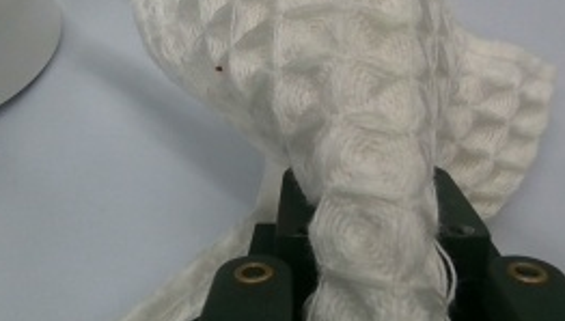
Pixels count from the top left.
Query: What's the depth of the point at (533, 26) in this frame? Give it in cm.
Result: 16.0 cm from the camera.
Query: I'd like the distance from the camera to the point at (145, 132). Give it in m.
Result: I'd estimate 0.159 m.
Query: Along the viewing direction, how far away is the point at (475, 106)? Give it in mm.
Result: I'd say 127 mm.
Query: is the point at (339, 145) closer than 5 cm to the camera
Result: Nope.
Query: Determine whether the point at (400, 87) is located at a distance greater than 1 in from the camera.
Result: Yep.
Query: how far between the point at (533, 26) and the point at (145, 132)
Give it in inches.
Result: It's about 5.5 in.
